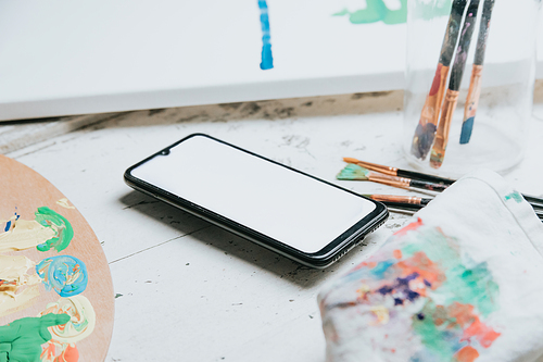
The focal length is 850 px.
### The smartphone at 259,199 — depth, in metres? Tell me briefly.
The smartphone at 259,199 has a depth from the camera of 0.546 metres.

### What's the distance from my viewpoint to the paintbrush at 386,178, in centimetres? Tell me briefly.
The camera is separated from the paintbrush at 386,178 by 58.4 centimetres.

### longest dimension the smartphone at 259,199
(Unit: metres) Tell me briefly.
The true length of the smartphone at 259,199, not its pixel size, is 0.160 metres.

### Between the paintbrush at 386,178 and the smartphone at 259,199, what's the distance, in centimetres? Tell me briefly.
The distance separating the paintbrush at 386,178 and the smartphone at 259,199 is roughly 9.6 centimetres.

